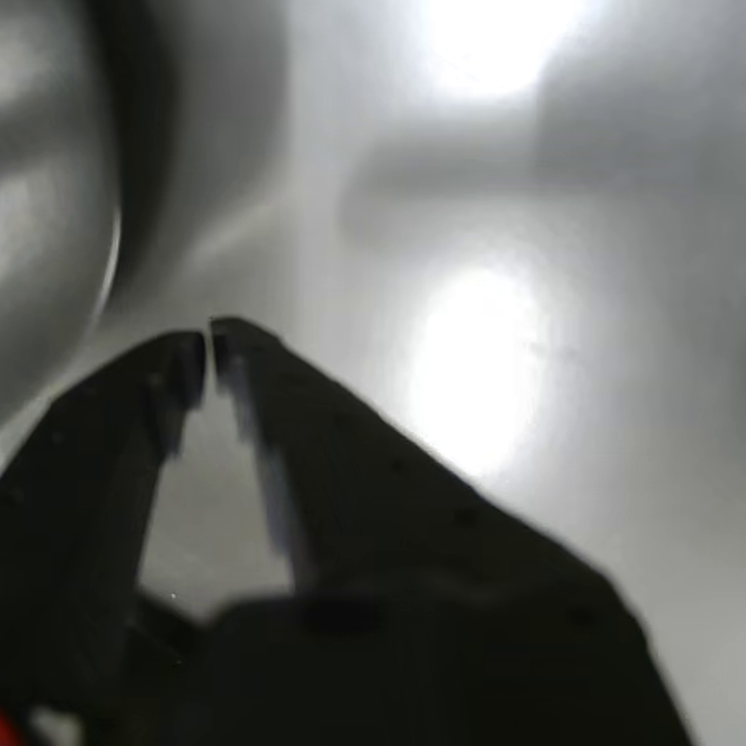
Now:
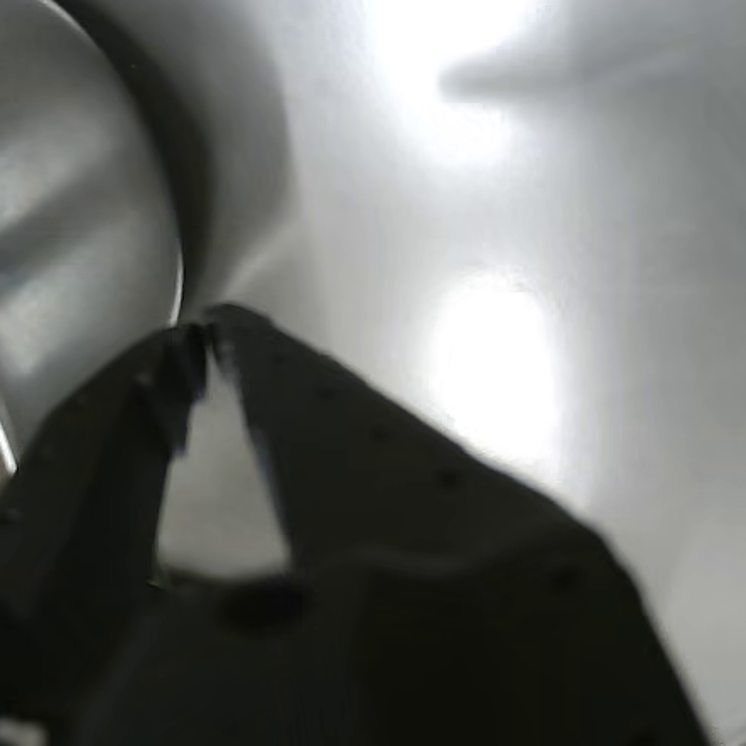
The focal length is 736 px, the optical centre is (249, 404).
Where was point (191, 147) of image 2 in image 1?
[158, 80]
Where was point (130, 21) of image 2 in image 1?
out of view
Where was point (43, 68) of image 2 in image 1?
out of view
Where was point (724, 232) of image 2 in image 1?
out of view
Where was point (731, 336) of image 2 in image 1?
out of view
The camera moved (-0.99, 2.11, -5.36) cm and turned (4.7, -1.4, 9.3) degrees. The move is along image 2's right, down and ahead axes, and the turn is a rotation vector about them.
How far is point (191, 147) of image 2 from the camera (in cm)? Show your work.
In image 1: (158, 80)
Lens distortion: too large to triangulate
Depth ≈ 21.1 cm
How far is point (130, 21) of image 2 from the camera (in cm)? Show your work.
In image 1: out of view, so can't triangulate
Depth ≈ 18.8 cm
